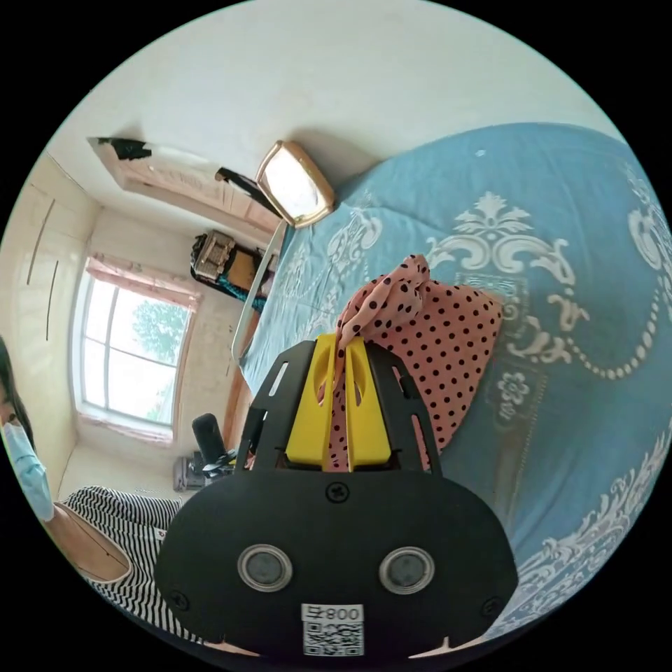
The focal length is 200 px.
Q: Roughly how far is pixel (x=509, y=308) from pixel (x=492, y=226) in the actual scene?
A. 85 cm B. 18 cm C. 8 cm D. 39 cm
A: B. 18 cm
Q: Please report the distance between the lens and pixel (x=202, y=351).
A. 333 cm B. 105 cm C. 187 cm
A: A. 333 cm
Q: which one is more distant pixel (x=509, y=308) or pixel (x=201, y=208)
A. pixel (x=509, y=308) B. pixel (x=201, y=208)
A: B. pixel (x=201, y=208)
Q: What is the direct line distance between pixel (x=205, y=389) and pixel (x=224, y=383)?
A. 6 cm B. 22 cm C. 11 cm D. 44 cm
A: D. 44 cm
